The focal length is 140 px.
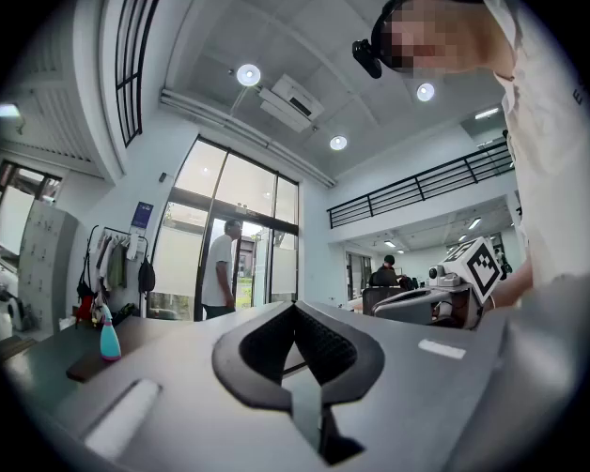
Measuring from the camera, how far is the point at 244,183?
3.493 m

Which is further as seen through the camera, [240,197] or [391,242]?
[391,242]

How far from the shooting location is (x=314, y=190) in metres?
4.946

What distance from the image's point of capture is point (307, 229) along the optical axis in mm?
4282

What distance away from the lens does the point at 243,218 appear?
324.9 centimetres

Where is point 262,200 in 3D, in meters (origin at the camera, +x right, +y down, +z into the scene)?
(-0.888, -0.979, 3.771)

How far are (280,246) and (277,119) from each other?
3866mm

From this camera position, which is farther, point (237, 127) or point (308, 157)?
point (308, 157)

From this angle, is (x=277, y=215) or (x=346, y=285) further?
(x=346, y=285)

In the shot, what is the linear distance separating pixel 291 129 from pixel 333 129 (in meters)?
1.353

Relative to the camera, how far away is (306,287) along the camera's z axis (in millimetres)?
3758

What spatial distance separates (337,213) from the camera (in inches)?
191.07

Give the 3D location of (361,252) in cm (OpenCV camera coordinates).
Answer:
(309.8, 80.3, 631.0)

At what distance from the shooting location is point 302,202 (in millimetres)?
4487

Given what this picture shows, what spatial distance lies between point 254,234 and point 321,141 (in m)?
3.866

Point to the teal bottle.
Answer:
(108,341)

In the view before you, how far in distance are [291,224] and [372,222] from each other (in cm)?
235.5

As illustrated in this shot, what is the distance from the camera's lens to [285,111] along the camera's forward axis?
289.9cm
